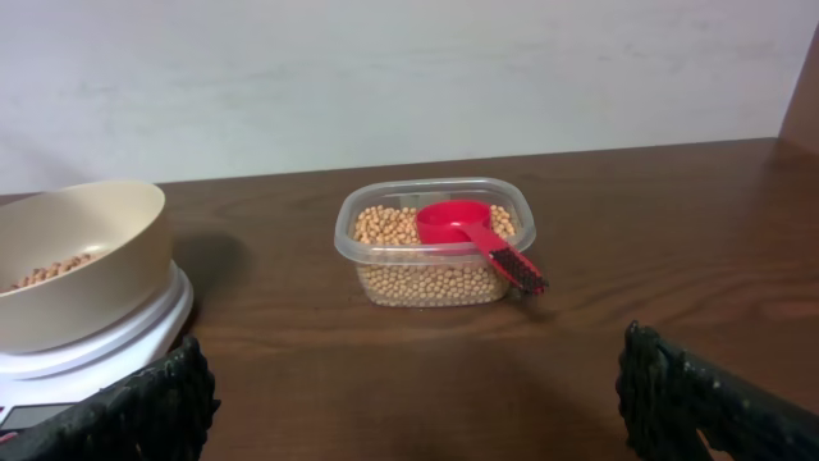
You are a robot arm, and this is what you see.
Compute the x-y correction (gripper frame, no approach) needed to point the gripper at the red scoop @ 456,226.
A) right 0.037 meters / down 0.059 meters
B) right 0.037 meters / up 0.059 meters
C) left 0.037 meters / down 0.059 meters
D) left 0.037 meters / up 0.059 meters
A
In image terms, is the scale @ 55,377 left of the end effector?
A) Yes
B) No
A
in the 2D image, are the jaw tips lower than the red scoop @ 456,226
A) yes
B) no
A
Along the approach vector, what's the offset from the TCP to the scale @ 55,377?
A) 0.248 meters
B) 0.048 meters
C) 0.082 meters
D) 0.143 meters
D
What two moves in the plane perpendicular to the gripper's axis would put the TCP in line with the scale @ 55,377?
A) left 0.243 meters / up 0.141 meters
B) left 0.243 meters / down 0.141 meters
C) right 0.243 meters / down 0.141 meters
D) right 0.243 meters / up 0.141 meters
B
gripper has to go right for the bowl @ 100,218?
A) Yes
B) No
B
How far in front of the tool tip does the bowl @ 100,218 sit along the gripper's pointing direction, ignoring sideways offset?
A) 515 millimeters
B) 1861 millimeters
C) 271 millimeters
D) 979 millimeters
C
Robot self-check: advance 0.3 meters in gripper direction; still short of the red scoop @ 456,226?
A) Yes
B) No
B
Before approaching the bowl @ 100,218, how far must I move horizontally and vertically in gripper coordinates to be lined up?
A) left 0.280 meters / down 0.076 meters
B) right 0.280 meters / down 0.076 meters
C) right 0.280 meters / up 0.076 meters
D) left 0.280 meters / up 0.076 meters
A
